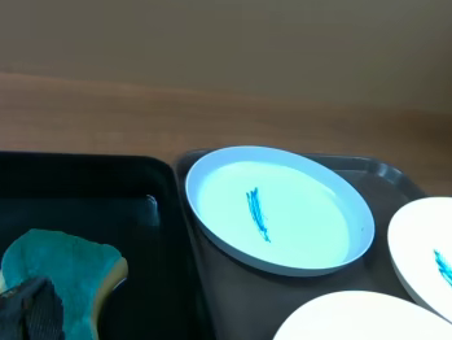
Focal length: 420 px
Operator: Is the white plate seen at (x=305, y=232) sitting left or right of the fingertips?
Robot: That's right.
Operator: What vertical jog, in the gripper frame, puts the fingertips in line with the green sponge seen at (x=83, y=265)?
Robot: Shift 4 inches down.
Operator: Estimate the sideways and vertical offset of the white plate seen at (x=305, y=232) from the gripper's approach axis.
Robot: You'd move 1 inch right and 7 inches down.
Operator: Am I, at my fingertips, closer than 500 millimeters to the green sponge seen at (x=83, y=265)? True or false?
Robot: true
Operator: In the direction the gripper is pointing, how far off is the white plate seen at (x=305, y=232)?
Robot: The white plate seen at (x=305, y=232): 10 inches.
